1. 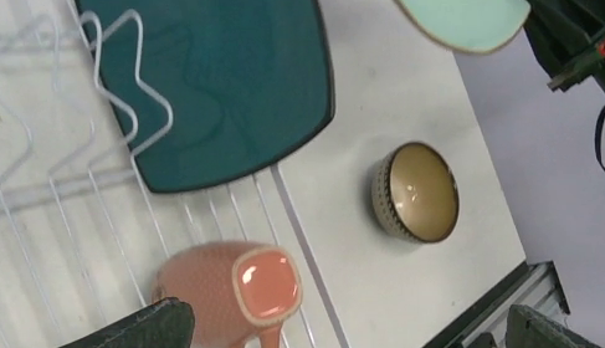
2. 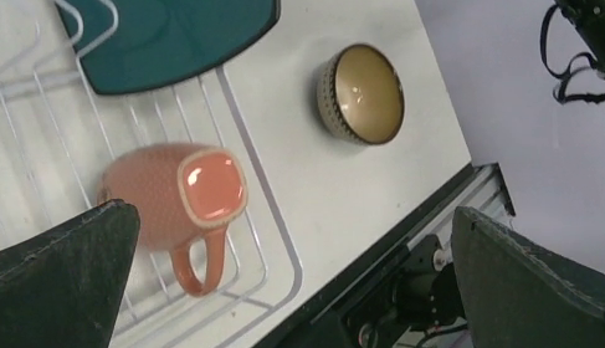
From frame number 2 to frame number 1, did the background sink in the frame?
yes

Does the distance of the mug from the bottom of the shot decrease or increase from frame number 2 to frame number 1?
decrease

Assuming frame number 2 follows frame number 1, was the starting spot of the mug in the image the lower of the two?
yes

